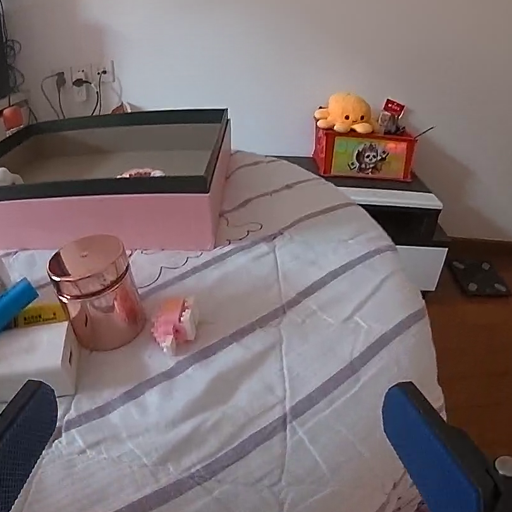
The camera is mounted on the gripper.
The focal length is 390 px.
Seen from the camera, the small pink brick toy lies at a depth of 21 cm.
